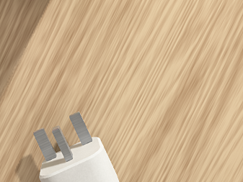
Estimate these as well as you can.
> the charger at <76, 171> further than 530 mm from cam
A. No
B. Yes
A
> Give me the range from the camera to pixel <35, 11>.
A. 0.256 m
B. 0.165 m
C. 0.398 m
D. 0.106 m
A
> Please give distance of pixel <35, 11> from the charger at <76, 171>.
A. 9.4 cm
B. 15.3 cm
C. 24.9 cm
A
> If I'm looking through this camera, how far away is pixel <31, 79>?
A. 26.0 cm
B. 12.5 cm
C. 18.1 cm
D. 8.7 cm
A
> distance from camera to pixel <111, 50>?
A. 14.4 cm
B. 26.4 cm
B
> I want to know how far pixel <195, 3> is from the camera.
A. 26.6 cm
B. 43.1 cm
A
